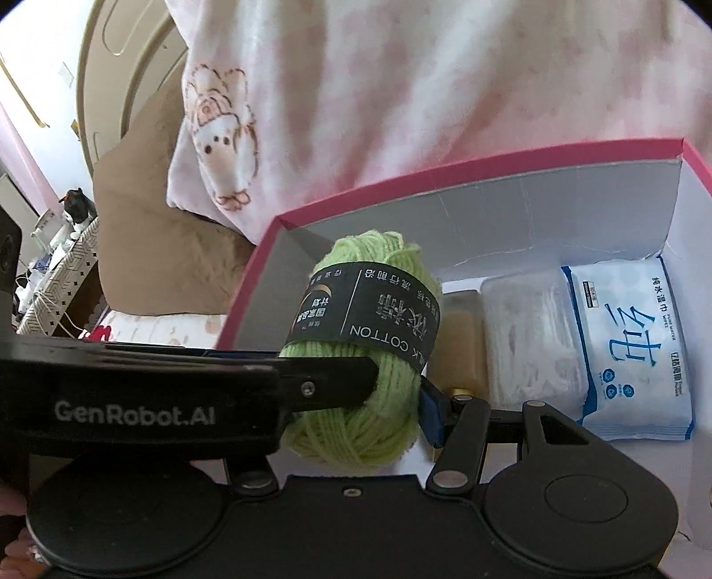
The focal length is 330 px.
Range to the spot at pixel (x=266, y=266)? That's 23 centimetres.
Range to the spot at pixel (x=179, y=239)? That's 36 centimetres.
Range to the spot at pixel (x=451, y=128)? That's 18 centimetres.
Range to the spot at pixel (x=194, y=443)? That's 6 centimetres.
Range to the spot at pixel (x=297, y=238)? That's 25 centimetres.
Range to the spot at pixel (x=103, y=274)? That's 58 centimetres.
